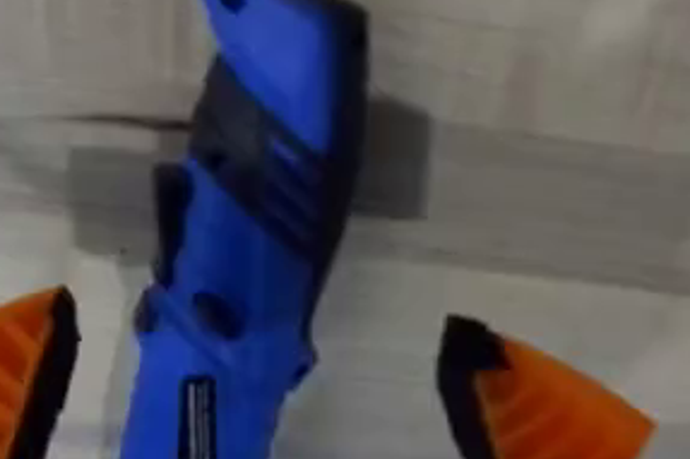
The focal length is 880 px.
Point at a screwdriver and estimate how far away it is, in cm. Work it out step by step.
Pixel: (241, 303)
Opposite edges: (155, 269), (317, 305)
Span in pixels = √((317 - 155)² + (305 - 269)²) = 166 px
Physical span ≈ 4.7 cm
Distance from the camera = focal length × physical span / span in pixels = 880 × 4.7 / 166 = 24.9 cm
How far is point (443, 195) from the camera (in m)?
0.270
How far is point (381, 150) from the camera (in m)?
0.264
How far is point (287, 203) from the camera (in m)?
0.232
